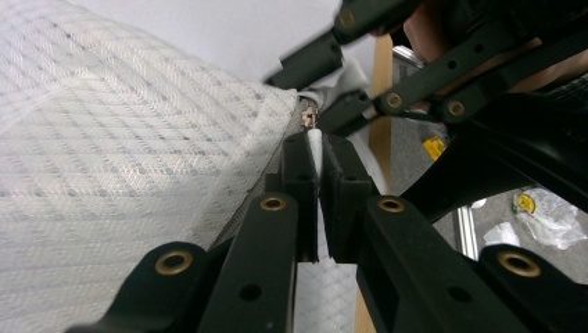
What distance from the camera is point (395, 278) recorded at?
58 mm

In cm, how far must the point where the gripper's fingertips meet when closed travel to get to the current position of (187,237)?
6.9

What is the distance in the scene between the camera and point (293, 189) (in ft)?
0.276

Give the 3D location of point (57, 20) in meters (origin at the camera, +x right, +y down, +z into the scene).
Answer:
(-0.114, -0.070, 0.143)

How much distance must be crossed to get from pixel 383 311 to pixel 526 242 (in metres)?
1.615

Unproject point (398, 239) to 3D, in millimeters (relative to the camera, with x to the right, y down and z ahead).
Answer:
(22, 15, 62)

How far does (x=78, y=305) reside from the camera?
10.8 centimetres

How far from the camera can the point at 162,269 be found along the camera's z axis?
58 mm

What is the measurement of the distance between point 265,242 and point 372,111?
108mm

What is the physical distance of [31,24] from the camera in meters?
0.139

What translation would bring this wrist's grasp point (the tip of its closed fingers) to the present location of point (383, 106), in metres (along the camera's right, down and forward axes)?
(0.034, -0.032, 0.036)

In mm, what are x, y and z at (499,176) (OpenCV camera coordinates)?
(208, 10, 302)

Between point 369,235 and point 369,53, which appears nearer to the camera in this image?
point 369,235

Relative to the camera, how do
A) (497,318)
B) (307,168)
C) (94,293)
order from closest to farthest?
(497,318) < (307,168) < (94,293)

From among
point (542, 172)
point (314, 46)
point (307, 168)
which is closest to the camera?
point (307, 168)

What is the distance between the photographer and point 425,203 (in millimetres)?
392

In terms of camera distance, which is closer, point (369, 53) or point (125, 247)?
point (125, 247)

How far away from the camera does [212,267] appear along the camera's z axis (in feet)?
0.208

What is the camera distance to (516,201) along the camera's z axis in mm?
1425

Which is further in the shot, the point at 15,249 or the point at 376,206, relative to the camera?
the point at 15,249

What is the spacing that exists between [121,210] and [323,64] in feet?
0.365

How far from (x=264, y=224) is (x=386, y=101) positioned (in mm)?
104

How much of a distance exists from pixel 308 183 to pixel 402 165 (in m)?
1.247

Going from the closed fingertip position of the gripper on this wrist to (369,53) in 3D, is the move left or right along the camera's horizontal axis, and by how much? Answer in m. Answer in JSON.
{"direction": "right", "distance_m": 0.059}

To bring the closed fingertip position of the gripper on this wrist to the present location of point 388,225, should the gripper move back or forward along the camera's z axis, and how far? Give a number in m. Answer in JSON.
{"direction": "back", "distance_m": 0.045}

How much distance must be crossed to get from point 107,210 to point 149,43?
0.089m

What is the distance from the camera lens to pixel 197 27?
0.623ft
